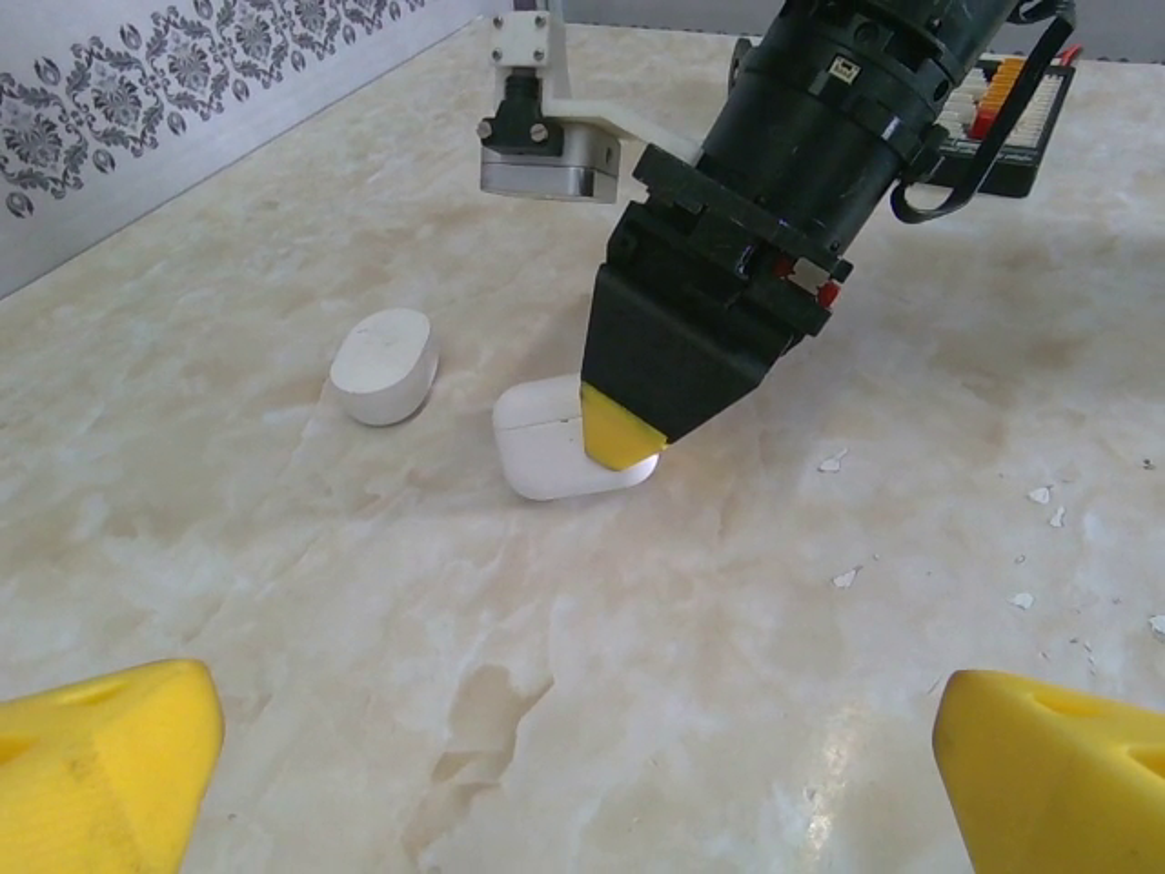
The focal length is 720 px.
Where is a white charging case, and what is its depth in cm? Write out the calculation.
Position in the image: (548, 465)
Edge pixels: (564, 378), (585, 494)
Size in pixels = sqrt((585 - 564)^2 + (494 - 378)^2) = 118 px
Real size ≈ 4.5 cm
Distance from the camera = focal length * real size / size in pixels = 720 * 4.5 / 118 = 27.5 cm
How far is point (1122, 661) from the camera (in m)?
0.213
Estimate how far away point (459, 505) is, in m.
0.286
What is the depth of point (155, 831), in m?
0.082
